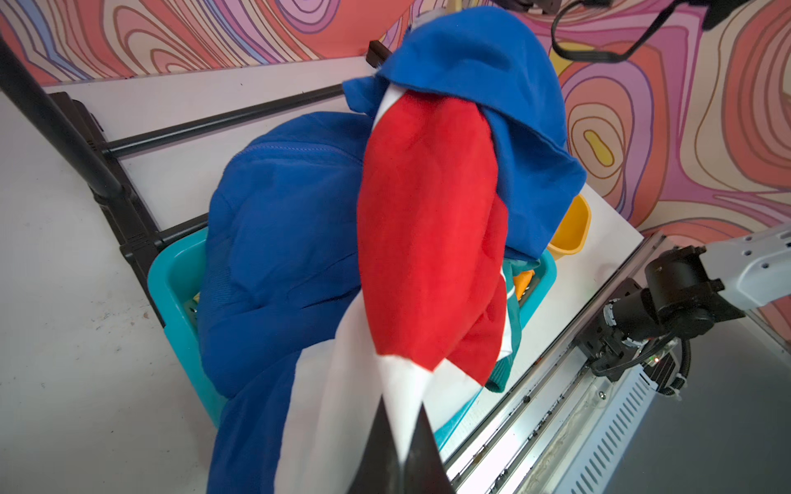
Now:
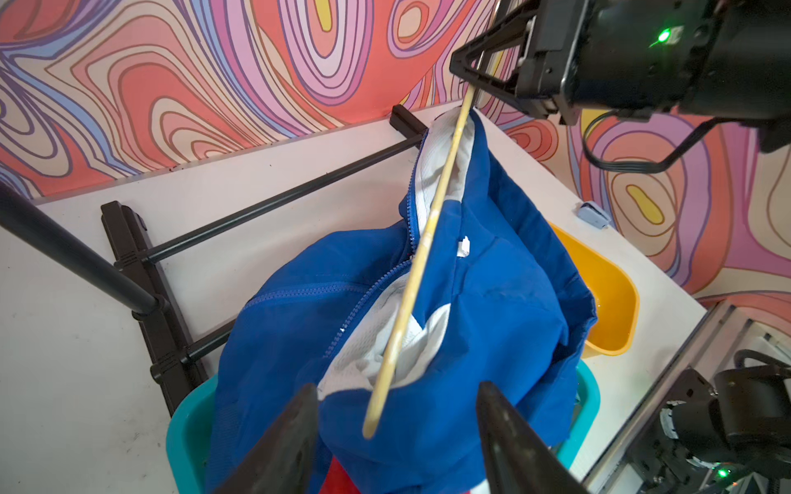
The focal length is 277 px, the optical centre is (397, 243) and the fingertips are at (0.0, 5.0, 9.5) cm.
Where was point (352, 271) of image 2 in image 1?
[335, 139]
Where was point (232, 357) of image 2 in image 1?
[226, 194]
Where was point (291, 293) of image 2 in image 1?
[279, 147]
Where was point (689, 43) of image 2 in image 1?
out of view
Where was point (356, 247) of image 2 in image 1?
[335, 122]
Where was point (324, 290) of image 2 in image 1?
[310, 148]
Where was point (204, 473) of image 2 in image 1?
[195, 312]
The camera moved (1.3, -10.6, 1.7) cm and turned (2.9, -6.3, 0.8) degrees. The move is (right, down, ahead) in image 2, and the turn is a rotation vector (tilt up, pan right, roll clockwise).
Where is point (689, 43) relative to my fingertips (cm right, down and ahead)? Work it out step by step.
In image 1: out of view, so can't triangulate
Depth ~ 14.2 cm
Right of the camera ~ 15.0 cm
Down from the camera ~ -9.7 cm
From the fingertips = (right, down, depth) - fingertips = (15.0, -9.7, 14.2) - (0.0, 5.0, 9.5) = (15.0, -14.7, 4.7) cm
Is that point where the fingertips would close? no
